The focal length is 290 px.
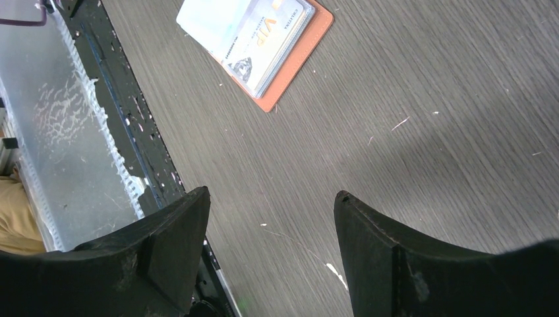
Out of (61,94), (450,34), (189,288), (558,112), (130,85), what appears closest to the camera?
(189,288)

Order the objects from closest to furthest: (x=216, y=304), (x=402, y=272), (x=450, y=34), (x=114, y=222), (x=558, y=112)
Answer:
(x=402, y=272) < (x=558, y=112) < (x=450, y=34) < (x=216, y=304) < (x=114, y=222)

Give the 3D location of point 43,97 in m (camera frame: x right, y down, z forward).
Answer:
(-0.470, -0.131, 0.570)

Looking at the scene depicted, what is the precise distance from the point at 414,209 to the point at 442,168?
38 millimetres

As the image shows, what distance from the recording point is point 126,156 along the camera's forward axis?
432 millimetres

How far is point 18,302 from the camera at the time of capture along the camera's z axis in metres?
0.044

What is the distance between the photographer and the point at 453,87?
0.196m

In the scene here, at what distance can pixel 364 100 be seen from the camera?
0.230 m

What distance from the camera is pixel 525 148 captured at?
17.9 cm

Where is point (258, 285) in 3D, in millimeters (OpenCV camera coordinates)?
(-20, 142, 326)

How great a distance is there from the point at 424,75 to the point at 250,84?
0.497 feet

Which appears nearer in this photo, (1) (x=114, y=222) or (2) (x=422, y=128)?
(2) (x=422, y=128)

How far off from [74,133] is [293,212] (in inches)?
18.36

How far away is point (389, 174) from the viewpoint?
0.228m

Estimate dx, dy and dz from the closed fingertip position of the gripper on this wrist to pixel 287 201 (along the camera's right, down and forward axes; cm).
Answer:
(1.5, 2.1, 13.7)

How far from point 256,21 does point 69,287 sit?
26.0 centimetres

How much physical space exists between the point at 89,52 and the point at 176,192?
10.80 inches

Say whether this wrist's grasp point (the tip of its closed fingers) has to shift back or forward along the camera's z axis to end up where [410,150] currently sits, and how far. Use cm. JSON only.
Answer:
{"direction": "forward", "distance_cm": 6.7}

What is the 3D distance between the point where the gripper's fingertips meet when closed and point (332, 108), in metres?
0.127

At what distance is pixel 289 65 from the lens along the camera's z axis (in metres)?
0.258

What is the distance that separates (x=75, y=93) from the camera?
0.492 meters

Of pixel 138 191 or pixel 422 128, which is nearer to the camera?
pixel 422 128

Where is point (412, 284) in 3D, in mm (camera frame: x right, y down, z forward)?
(32, 29, 67)

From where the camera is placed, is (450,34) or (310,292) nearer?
(450,34)

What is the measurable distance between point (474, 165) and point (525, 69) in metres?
0.065

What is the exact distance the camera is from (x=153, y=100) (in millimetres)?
383

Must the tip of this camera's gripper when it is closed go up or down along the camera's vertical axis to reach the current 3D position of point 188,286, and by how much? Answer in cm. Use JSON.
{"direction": "down", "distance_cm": 3.4}
